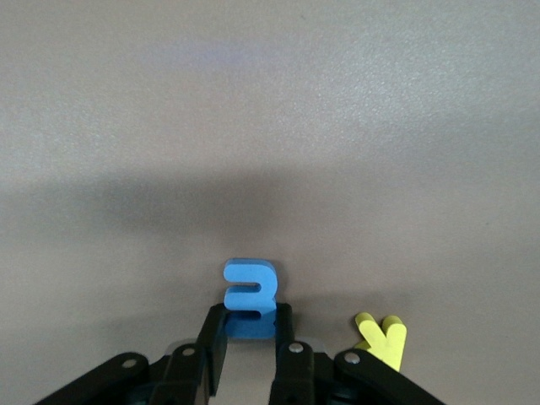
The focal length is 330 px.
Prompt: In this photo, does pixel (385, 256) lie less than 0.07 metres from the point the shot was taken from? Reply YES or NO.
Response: NO

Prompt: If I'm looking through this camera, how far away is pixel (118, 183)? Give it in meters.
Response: 0.151 metres

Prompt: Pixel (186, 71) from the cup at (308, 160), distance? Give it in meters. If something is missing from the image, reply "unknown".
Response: unknown

